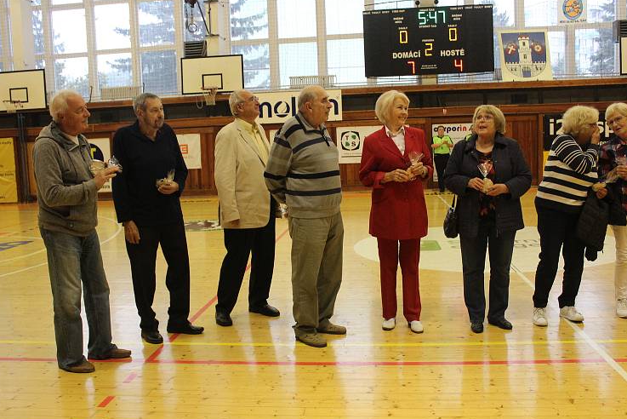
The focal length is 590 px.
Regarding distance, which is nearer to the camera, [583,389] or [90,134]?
[583,389]

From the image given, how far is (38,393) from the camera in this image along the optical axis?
11.4ft

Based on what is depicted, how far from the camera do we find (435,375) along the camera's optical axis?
356cm

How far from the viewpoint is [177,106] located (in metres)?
16.3

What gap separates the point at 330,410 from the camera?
10.3 ft

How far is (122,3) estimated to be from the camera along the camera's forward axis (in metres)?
18.1

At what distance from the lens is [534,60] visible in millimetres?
15501

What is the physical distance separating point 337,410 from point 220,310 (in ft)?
5.96

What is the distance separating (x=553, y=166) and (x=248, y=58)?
1451cm

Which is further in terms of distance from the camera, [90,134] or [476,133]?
[90,134]

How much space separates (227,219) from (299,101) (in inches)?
40.5

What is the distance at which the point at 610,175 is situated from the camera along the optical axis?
4333 millimetres

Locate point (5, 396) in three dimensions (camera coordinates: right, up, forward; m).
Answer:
(-1.80, -1.09, 3.46)

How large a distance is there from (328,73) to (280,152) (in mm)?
13833

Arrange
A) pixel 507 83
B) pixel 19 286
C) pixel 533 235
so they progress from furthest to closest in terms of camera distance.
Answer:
pixel 507 83 → pixel 533 235 → pixel 19 286

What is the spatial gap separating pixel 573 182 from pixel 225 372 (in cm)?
275

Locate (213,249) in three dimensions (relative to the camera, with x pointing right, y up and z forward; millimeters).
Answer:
(-1407, -554, 8290)

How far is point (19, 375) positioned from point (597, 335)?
3.89 metres

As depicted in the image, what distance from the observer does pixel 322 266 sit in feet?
14.0

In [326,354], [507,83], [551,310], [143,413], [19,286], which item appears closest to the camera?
[143,413]

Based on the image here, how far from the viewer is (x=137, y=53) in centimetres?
1801

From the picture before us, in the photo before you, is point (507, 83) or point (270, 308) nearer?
point (270, 308)

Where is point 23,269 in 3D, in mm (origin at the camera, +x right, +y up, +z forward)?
(-3559, -735, 7257)
